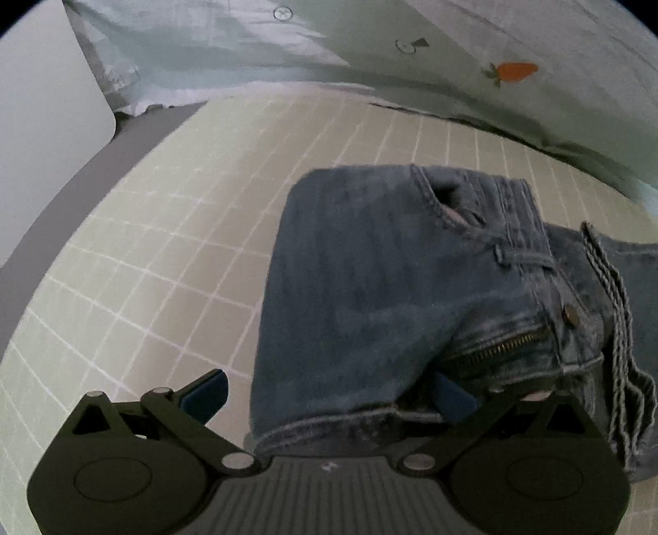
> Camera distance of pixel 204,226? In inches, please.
10in.
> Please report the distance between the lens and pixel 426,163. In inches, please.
12in.
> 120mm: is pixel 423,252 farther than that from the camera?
Yes.
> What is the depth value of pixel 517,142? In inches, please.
14in.
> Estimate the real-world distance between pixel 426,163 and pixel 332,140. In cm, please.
12cm.
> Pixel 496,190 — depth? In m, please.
0.21m.
